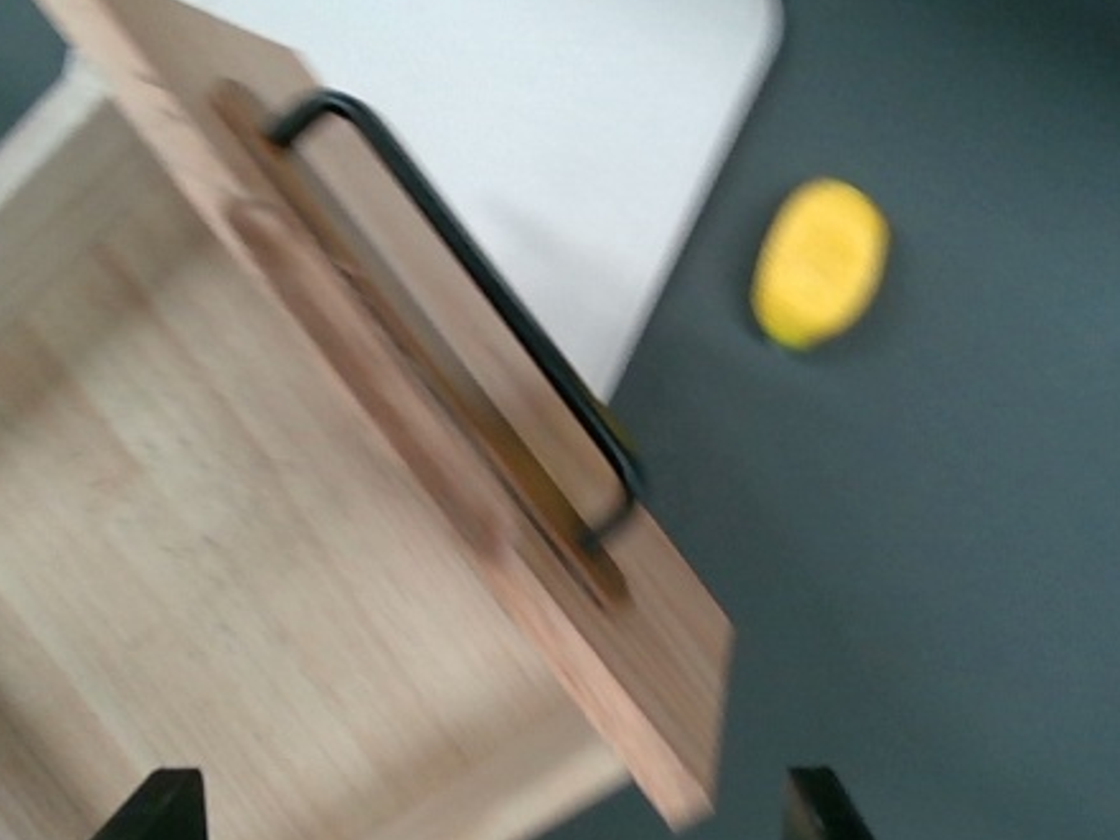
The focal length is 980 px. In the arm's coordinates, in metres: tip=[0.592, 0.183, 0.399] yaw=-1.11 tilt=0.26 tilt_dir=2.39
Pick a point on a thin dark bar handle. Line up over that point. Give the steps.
Thin dark bar handle: at (322, 103)
Spot straight below the gripper: (637, 519)
Error right in the image ≈ -0.087 m
Error up in the image ≈ 0.122 m
Image right, in the arm's axes = (cos(yaw), sin(yaw)) = (cos(-1.11), sin(-1.11)) = (0.445, -0.896)
Image up, in the arm's axes = (-sin(yaw), cos(yaw)) = (0.896, 0.445)
Move = error right × image right + error up × image up = -0.087 × (0.445, -0.896) + 0.122 × (0.896, 0.445) = (0.071, 0.132) m
Target = tip + move = (0.592, 0.183) + (0.071, 0.132) = (0.663, 0.315) m
Length of the move = √(0.071² + 0.132²) = 0.150 m
Lined up before moving (within 0.02 m)? 0.150 ≥ 0.02, so no
